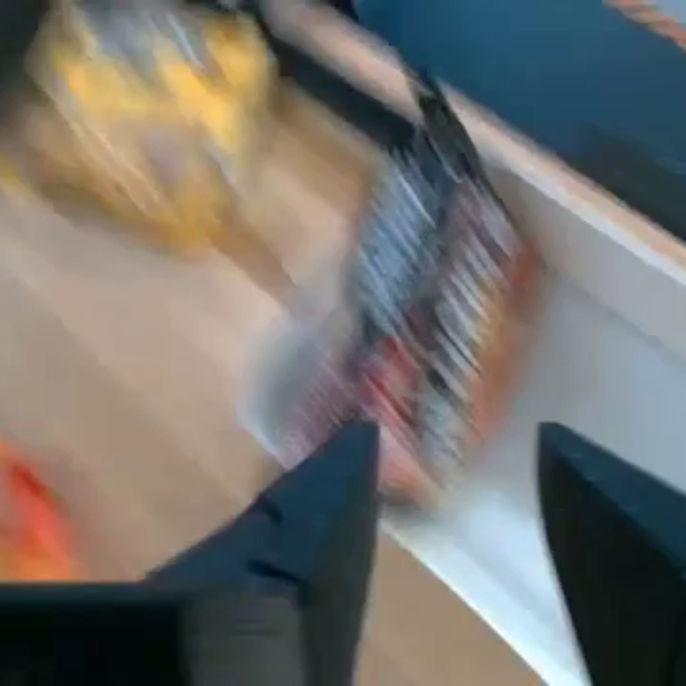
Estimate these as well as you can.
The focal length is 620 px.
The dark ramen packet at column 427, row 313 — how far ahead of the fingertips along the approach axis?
0.082 metres along the approach axis.
